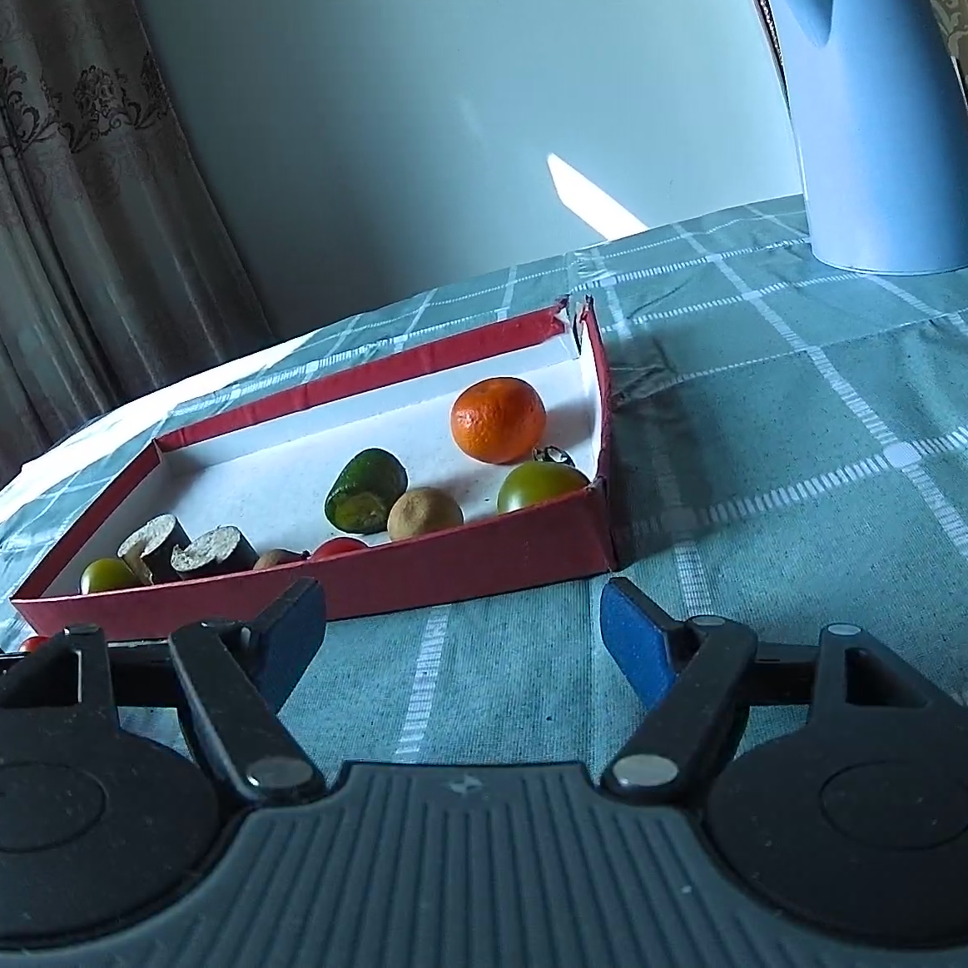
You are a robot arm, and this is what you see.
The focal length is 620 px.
From the image, the width of the orange is estimated at 4.2 cm.
Measured from the camera, the red cardboard tray is 37.9 cm away.
